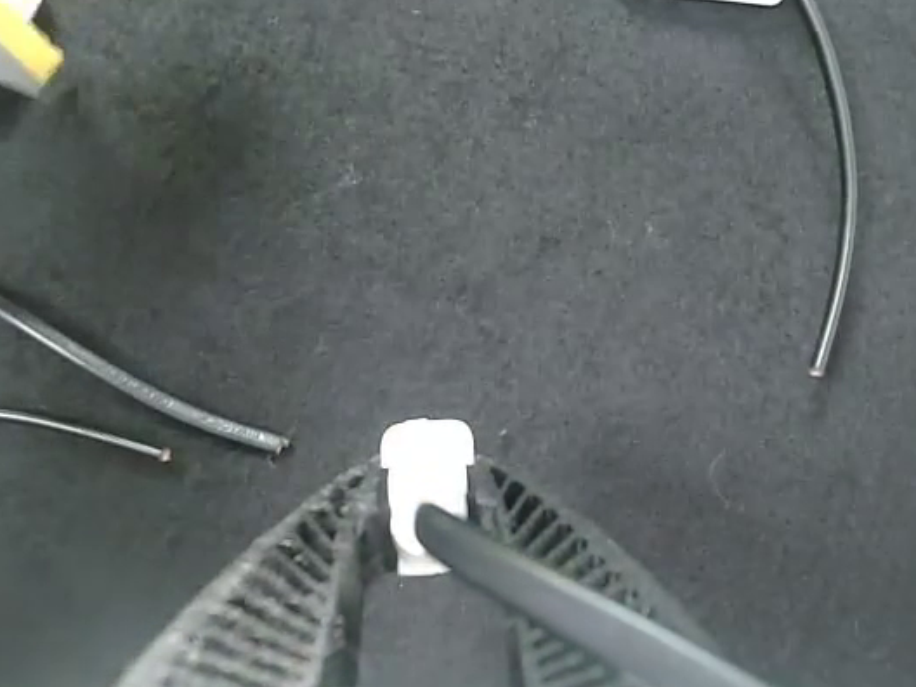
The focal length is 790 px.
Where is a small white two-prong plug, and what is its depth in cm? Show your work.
Pixel: (422, 498)
Opposite edges: (387, 497), (467, 497)
Apparent size = 467 - 387 = 80 px
Actual size: about 1.3 cm
Depth = focal length * actual size / apparent size = 790 * 1.3 / 80 = 12.8 cm
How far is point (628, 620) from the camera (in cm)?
8.7
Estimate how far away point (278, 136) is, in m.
0.201
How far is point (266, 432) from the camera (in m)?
0.185
